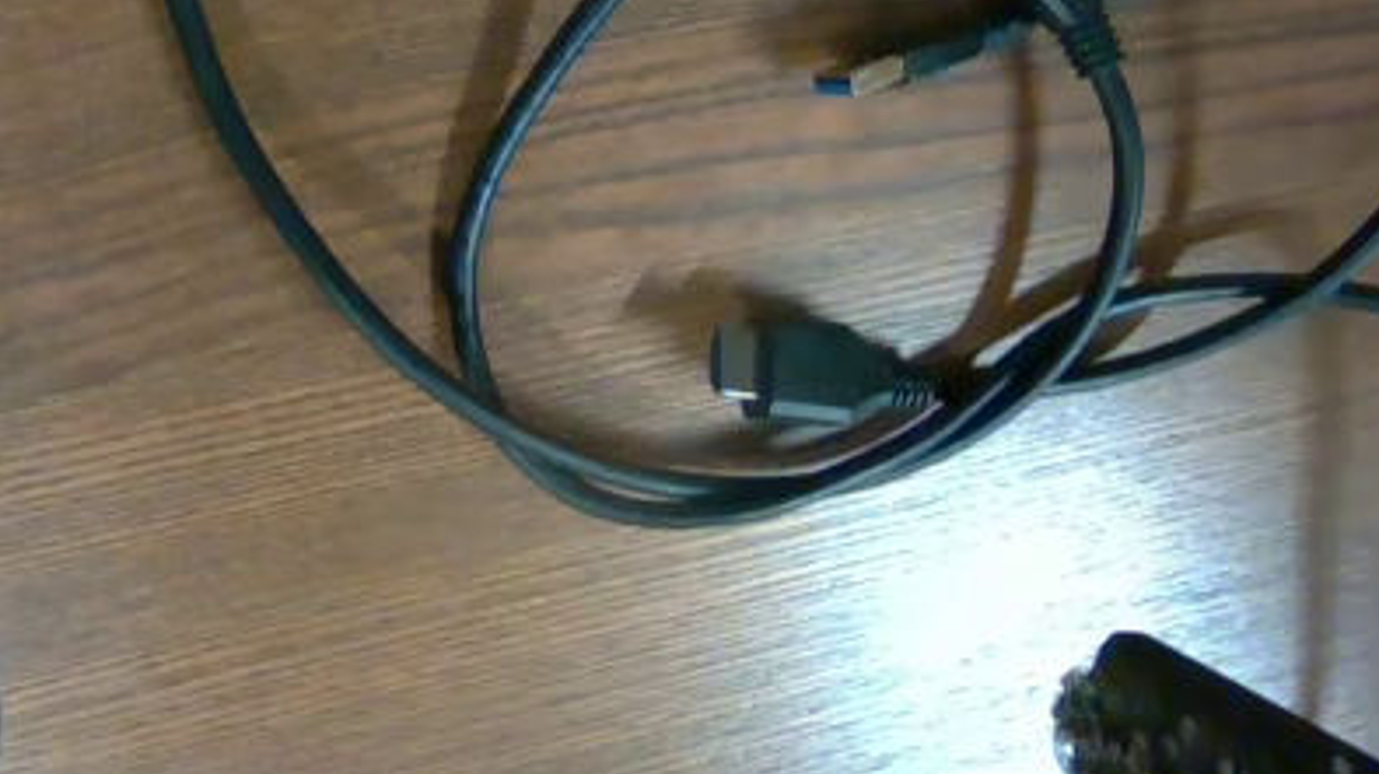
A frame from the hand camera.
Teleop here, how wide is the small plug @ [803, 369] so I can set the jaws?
approx. 0.8 inches
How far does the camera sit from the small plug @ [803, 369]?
approx. 8.7 inches
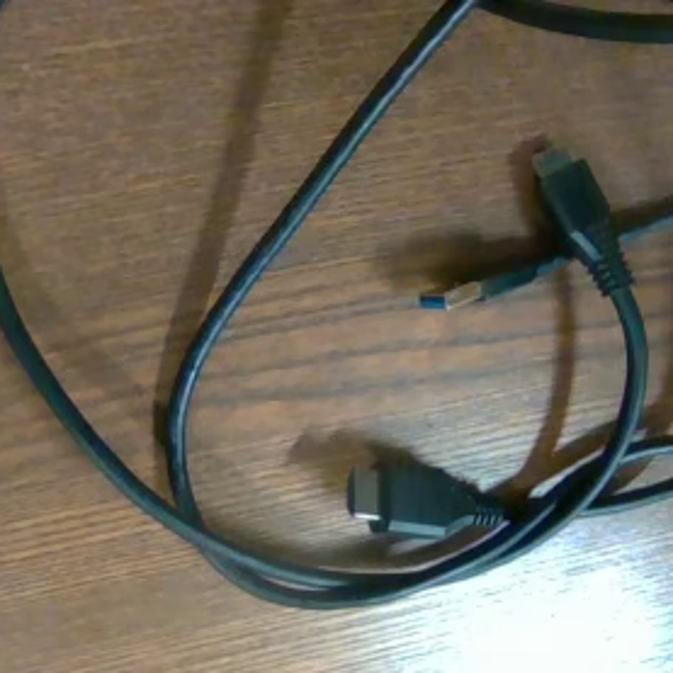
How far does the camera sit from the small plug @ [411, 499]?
approx. 8.8 inches
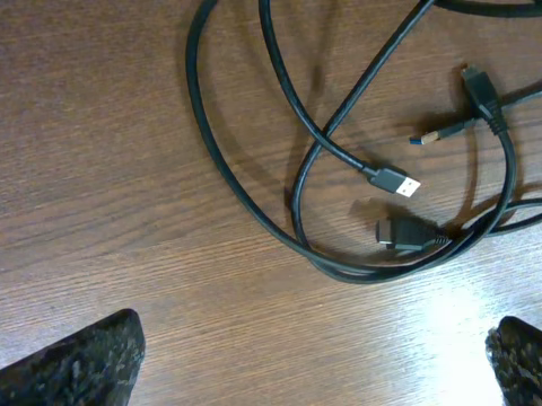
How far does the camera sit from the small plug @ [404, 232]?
approx. 8.7 inches
